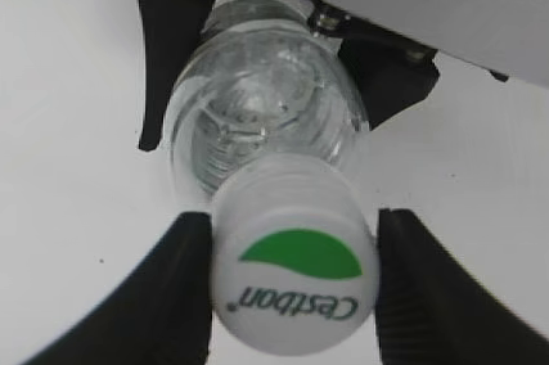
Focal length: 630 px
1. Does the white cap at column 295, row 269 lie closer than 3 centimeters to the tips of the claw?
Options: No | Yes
Yes
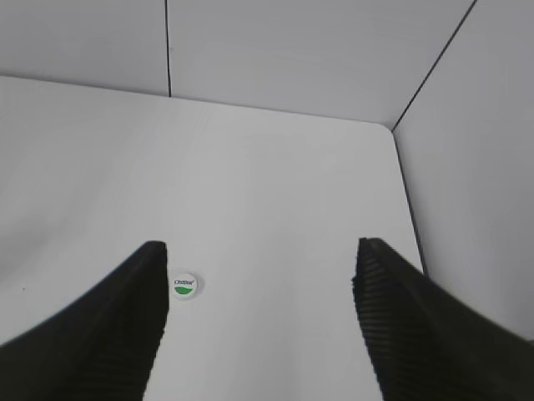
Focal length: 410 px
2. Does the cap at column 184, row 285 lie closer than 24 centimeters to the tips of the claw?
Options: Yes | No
No
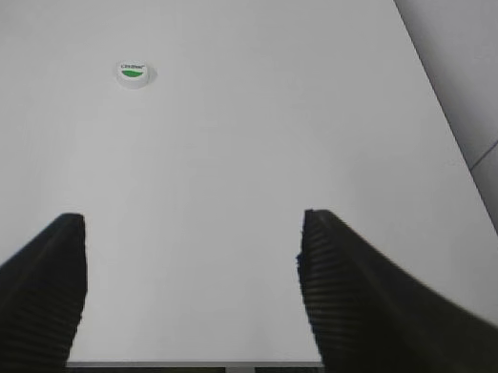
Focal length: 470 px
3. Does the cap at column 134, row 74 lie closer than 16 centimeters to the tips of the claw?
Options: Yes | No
No
